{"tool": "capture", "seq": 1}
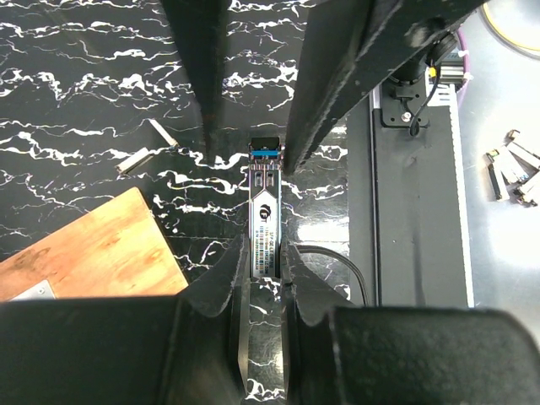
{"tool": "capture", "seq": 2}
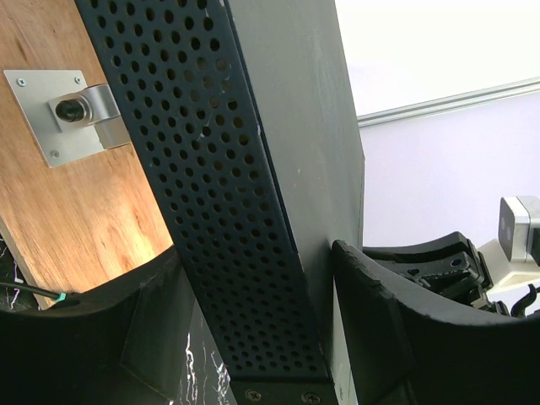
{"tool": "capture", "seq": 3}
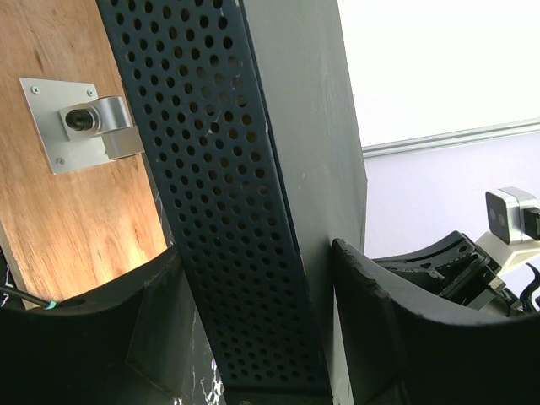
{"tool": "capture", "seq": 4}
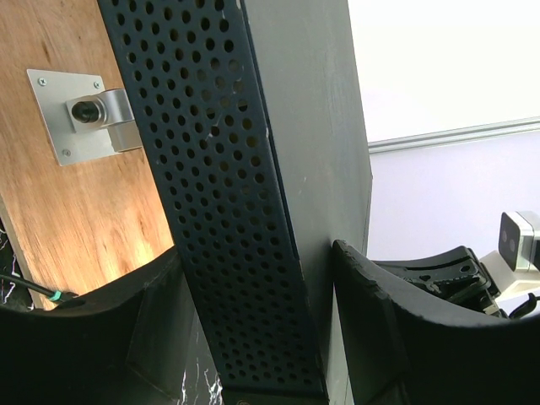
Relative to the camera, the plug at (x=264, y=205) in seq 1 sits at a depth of 138 mm.
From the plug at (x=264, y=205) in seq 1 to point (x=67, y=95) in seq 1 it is 551 mm.
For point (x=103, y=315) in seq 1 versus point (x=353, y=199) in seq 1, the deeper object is point (x=353, y=199) in seq 1.
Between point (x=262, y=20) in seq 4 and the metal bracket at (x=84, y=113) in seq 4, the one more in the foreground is point (x=262, y=20) in seq 4.
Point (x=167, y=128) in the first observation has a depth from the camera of 520 mm.
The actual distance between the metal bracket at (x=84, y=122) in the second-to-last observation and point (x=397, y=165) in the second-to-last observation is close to 849 mm.
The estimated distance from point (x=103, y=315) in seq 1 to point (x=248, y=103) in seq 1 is 522 mm.
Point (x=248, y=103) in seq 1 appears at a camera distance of 524 mm.
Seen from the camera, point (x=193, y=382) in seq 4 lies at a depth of 565 mm.
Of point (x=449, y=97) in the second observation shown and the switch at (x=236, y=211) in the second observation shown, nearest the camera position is the switch at (x=236, y=211) in the second observation shown.
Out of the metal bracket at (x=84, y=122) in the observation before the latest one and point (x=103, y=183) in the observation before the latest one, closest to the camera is the metal bracket at (x=84, y=122) in the observation before the latest one.
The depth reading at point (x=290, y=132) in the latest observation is 104 mm.
